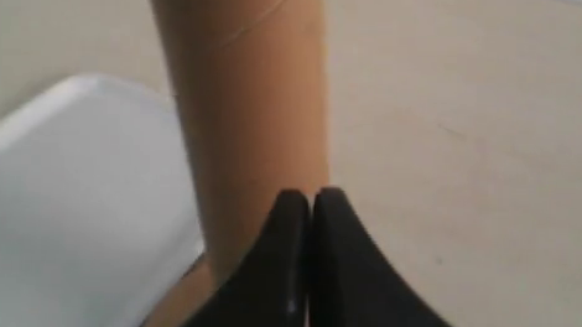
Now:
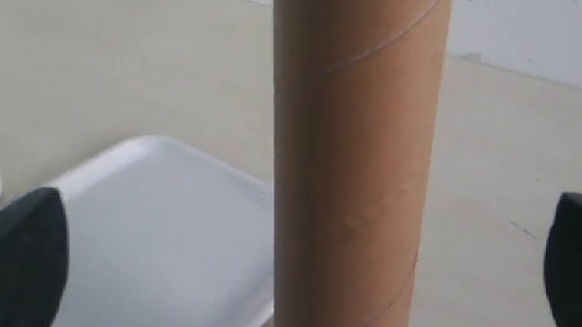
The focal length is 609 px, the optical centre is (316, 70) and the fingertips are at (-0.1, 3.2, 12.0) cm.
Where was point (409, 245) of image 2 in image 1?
[311, 186]
